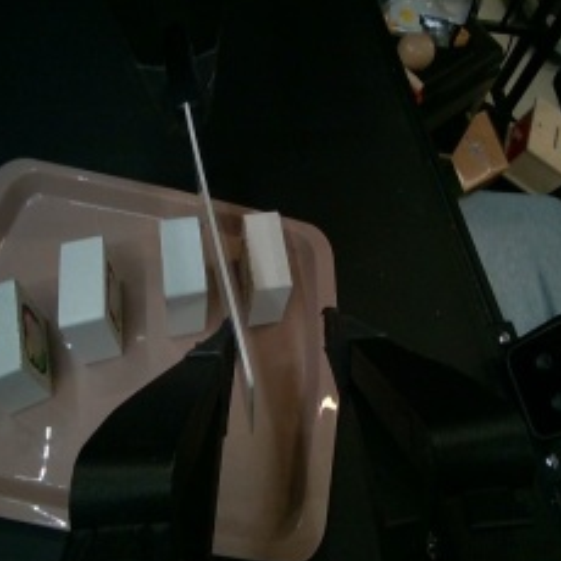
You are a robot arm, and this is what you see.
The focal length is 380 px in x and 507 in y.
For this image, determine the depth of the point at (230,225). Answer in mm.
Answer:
289 mm
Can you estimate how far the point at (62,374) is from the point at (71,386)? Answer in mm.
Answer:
9 mm
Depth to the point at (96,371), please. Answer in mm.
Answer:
236 mm
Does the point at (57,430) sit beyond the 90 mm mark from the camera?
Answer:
yes
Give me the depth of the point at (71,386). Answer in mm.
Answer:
230 mm
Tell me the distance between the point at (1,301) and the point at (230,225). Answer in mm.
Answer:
148 mm
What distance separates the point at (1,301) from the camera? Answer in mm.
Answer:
194 mm
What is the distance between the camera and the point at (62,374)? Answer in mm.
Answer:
231 mm
